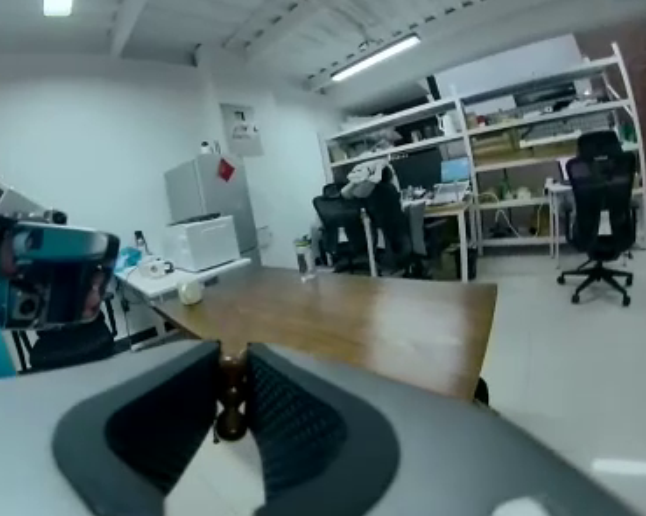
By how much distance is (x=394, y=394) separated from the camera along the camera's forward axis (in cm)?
7.5

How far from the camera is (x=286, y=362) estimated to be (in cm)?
9.3

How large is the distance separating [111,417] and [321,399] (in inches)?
2.07

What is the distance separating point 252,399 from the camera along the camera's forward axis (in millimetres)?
105

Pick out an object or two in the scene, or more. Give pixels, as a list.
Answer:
- container (305,258)

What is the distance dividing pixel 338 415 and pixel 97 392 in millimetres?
61

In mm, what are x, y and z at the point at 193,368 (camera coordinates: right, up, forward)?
(-42, -40, 83)

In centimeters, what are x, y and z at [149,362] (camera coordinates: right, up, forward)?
(-5.4, -3.7, 7.4)

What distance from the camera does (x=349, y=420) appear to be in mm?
62

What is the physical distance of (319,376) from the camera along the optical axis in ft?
0.28

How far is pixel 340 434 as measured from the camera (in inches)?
2.43

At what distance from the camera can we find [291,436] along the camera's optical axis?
0.09 metres

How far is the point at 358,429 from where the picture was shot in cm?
6.0
